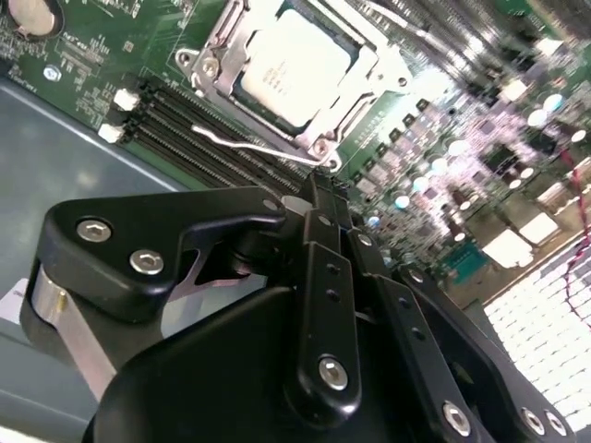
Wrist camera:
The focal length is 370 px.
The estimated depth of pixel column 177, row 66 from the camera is 0.183 m.
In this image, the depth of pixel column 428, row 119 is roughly 0.188 m.
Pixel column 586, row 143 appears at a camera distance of 0.194 m.
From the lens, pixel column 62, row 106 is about 0.194 m away.
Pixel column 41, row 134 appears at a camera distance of 0.192 m.
